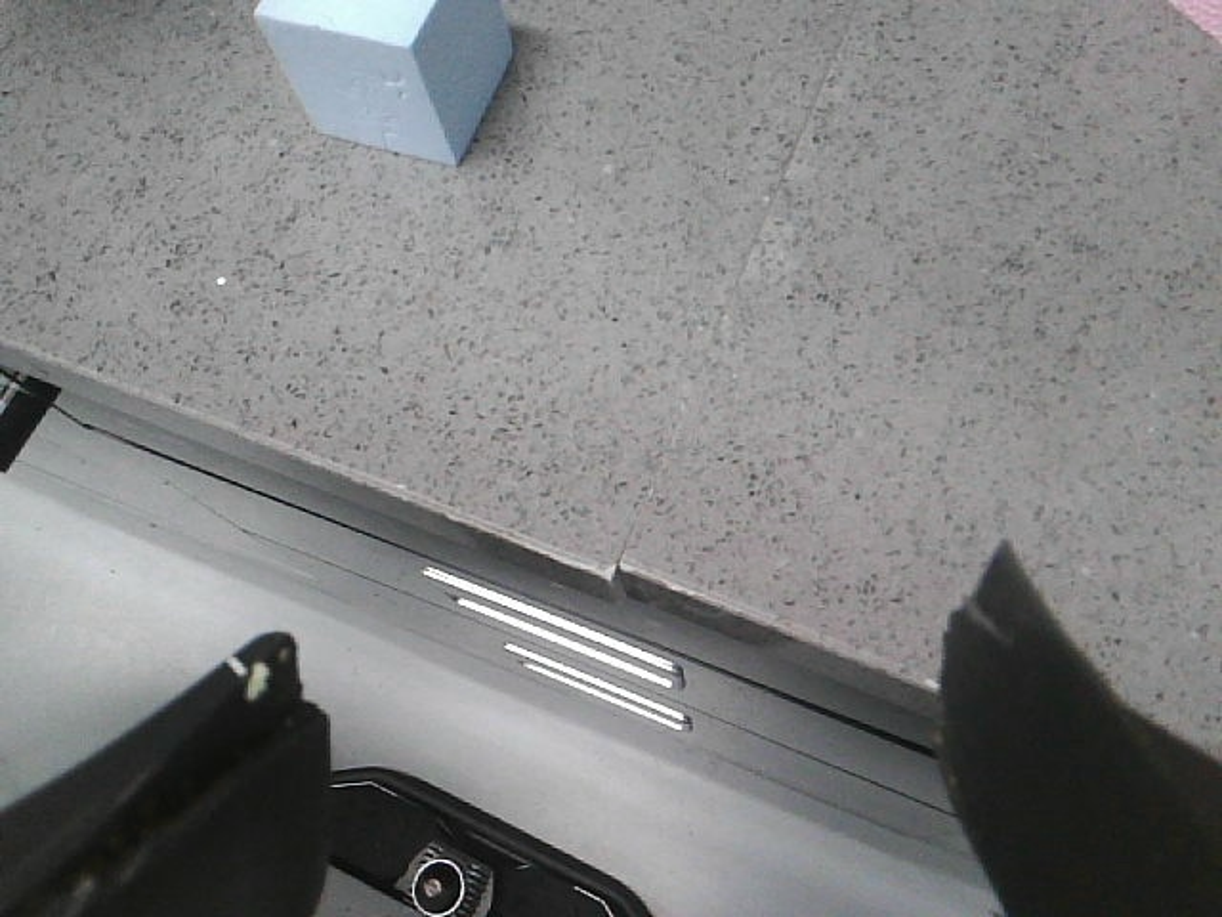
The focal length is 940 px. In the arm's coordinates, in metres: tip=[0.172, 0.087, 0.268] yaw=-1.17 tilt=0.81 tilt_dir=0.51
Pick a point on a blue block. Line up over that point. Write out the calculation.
Blue block: at (392, 75)
Spot straight below the gripper: (695, 802)
Error right in the picture ≈ -0.086 m
Error up in the picture ≈ 0.225 m
Picture right, in the arm's axes = (cos(yaw), sin(yaw)) = (cos(-1.17), sin(-1.17)) = (0.390, -0.921)
Picture up, in the arm's axes = (-sin(yaw), cos(yaw)) = (0.921, 0.390)
Move = error right × picture right + error up × picture up = -0.086 × (0.390, -0.921) + 0.225 × (0.921, 0.390) = (0.174, 0.167) m
Goal = tip + move = (0.172, 0.087) + (0.174, 0.167) = (0.346, 0.254) m
Length of the move = √(0.174² + 0.167²) = 0.241 m
Already lined up (within 0.02 m)? 0.241 ≥ 0.02, so no
